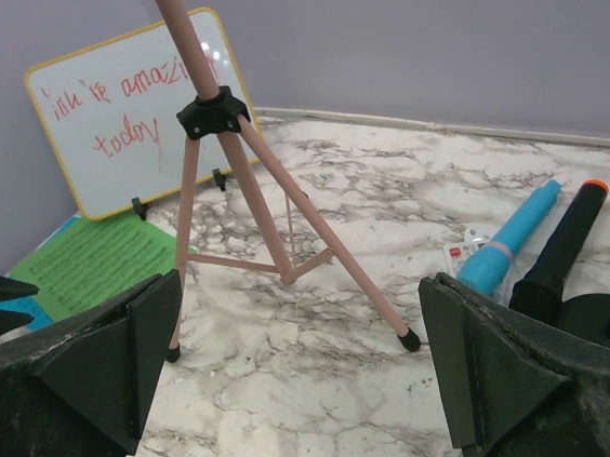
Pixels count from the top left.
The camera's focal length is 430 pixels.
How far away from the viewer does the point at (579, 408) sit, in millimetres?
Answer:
61 mm.
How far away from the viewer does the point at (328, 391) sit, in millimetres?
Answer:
461 mm.
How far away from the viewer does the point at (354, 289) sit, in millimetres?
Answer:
548 mm.
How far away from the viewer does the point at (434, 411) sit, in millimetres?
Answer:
421 mm.
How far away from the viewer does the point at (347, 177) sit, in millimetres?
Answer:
709 mm.
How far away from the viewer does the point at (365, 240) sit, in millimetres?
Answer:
604 mm.
